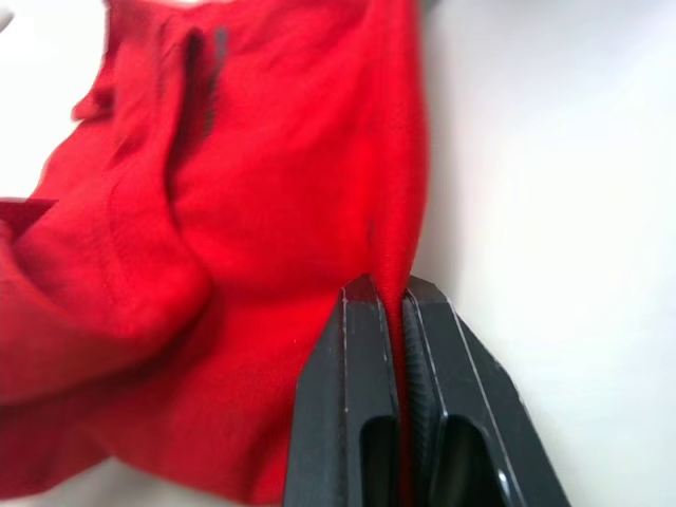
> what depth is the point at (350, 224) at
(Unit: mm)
around 113 millimetres
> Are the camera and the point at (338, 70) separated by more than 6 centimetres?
yep
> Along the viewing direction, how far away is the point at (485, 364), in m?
around 0.064 metres
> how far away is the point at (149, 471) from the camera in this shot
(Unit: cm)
around 10.9 centimetres
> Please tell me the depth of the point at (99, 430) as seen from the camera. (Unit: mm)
around 113 millimetres
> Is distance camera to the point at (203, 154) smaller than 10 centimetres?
nope
